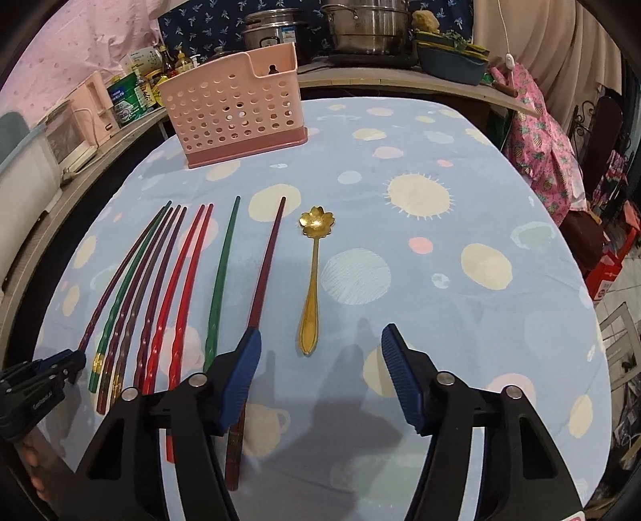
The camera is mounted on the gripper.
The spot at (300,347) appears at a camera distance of 147 millimetres.
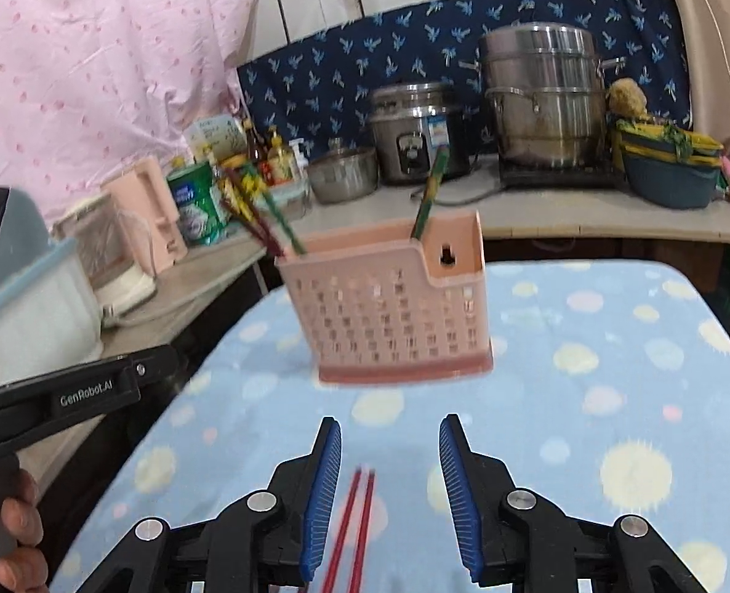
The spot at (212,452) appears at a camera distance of 347 millimetres.
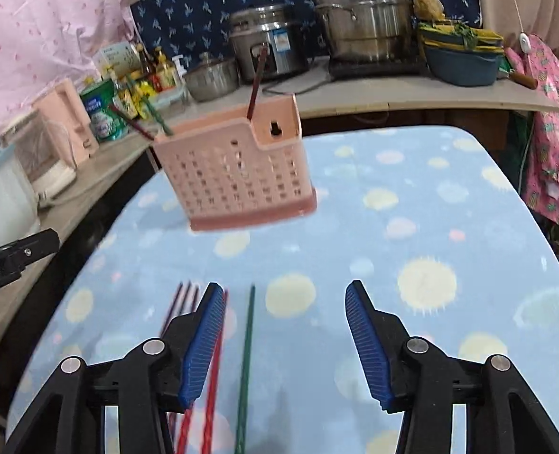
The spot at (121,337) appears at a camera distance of 299 millimetres.
